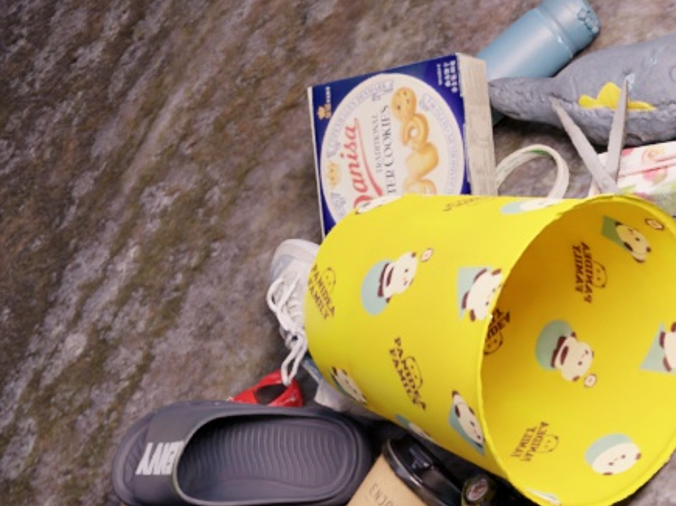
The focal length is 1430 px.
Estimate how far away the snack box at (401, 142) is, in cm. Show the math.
Opposite edges: (315, 159), (492, 118)
Real span ~ 16.8 cm
Apparent span = sqrt((492 - 315)**2 + (159 - 118)**2) = 182 px
Depth = focal length * real span / apparent span = 1430 * 16.8 / 182 = 132.0 cm
